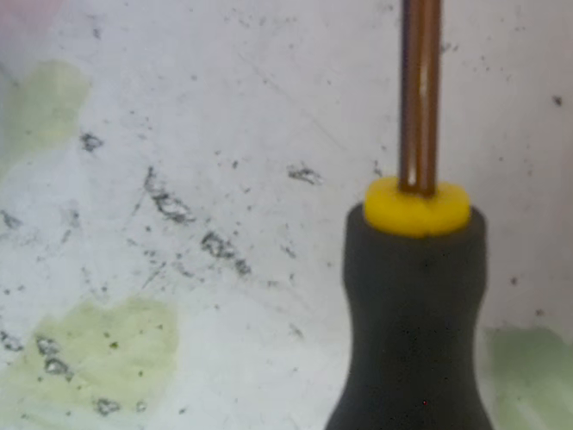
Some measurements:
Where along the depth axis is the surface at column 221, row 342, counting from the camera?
Maybe 5.9 in.

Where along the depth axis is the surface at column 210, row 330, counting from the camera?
Maybe 5.9 in.

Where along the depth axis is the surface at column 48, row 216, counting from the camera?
Maybe 6.1 in.

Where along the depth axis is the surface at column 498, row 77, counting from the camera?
Maybe 4.3 in.

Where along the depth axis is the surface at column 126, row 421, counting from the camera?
Maybe 6.5 in.

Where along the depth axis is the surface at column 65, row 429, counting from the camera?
Maybe 6.8 in.

